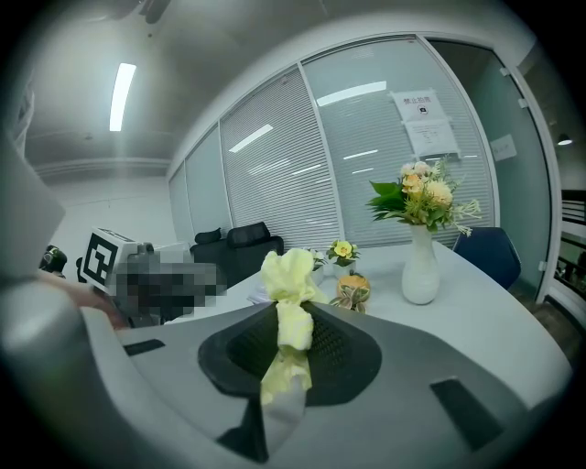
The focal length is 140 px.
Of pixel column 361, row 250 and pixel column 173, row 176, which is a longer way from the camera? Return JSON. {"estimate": "pixel column 173, row 176"}
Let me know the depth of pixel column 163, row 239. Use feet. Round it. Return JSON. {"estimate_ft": 8}
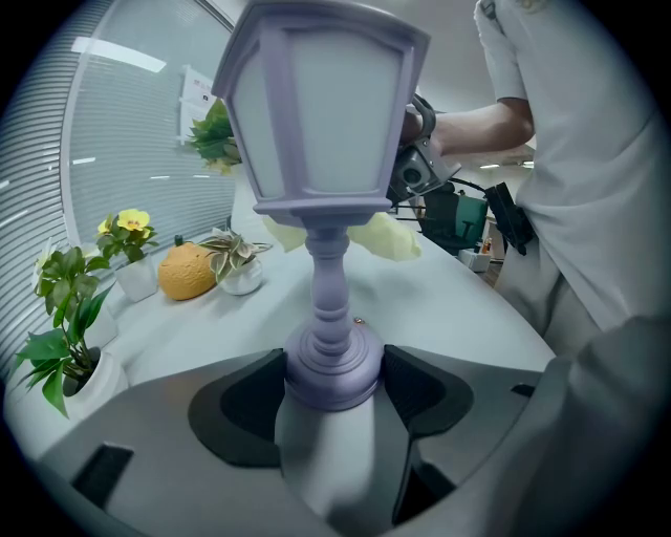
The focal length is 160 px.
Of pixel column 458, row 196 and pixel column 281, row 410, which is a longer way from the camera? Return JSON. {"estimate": "pixel column 458, row 196"}
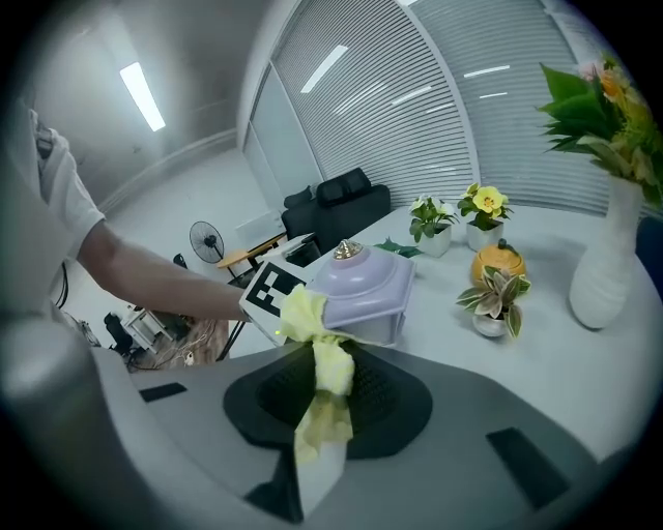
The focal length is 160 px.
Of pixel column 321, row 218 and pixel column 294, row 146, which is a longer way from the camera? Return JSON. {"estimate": "pixel column 294, row 146"}
